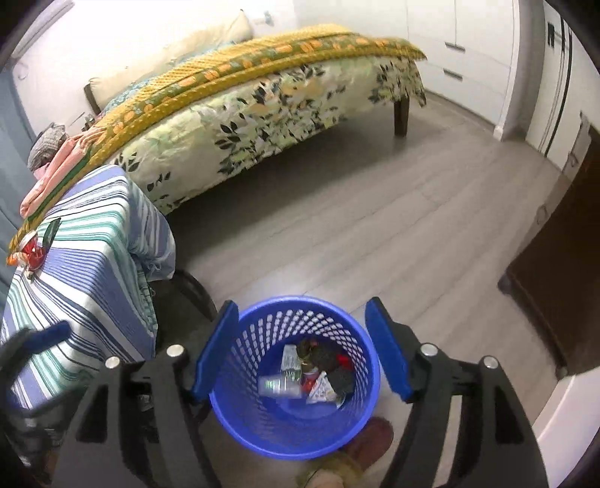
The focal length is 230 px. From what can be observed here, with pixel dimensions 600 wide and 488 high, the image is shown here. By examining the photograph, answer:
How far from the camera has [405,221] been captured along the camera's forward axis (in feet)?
2.32

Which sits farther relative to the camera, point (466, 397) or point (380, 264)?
point (380, 264)

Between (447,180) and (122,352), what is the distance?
3.611 ft

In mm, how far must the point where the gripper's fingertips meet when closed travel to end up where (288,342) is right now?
411

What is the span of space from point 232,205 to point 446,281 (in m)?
0.80

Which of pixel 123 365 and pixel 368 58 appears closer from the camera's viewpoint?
pixel 123 365

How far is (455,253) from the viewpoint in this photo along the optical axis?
61.0cm

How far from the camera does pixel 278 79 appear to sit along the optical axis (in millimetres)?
535

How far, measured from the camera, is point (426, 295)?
22.12 inches

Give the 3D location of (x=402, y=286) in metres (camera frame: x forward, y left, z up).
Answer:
(0.593, -0.287, -0.105)

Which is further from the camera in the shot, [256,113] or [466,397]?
[256,113]

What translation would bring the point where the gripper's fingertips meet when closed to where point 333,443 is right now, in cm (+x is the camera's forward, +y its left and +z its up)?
(9.9, -4.4, -22.8)

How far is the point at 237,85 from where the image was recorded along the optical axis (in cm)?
51.0

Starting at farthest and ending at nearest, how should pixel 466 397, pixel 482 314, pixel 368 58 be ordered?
pixel 368 58, pixel 482 314, pixel 466 397

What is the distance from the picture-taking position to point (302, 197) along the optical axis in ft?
2.73

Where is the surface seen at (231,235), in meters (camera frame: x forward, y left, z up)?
(0.786, 0.239, 0.046)

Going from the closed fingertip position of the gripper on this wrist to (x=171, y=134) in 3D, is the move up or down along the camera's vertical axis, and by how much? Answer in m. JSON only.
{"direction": "up", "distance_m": 0.341}

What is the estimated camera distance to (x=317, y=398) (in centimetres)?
42.2

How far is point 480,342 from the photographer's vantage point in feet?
1.48

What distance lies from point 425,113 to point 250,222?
1.26m

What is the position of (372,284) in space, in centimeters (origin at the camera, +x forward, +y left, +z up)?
(61.3, -20.3, -10.0)

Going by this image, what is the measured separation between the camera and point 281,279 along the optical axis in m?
0.67

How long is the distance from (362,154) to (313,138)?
0.26 metres

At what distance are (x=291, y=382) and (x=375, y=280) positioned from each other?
35.3 cm

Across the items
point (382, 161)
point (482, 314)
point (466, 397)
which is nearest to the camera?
point (466, 397)

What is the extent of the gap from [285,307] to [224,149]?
0.48 m

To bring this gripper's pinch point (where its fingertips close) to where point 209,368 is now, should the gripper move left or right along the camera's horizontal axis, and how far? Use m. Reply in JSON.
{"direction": "left", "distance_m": 0.035}
